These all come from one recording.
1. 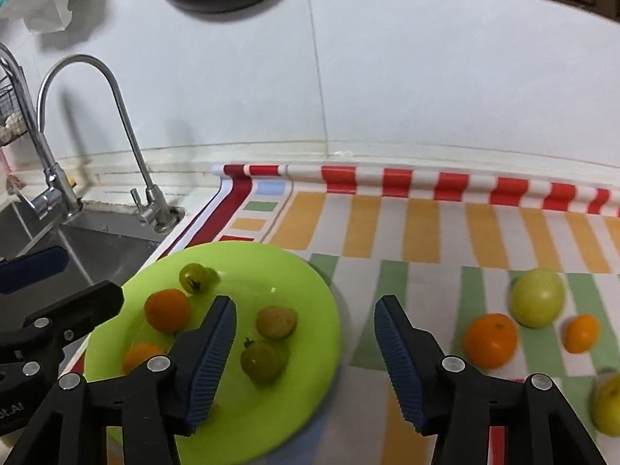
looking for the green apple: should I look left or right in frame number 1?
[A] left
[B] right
B
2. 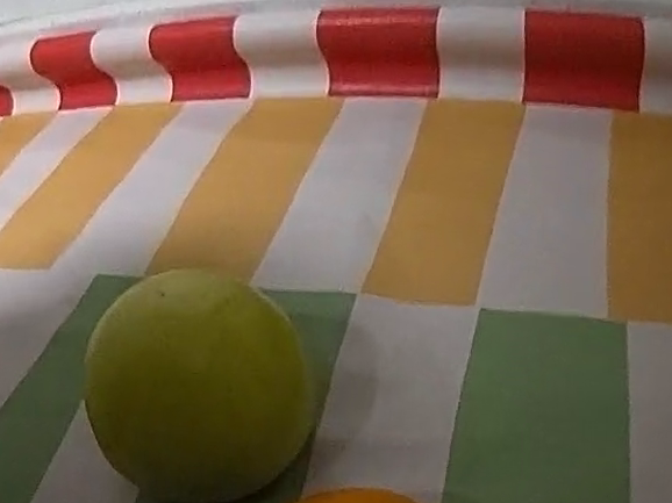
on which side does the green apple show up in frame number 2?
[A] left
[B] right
A
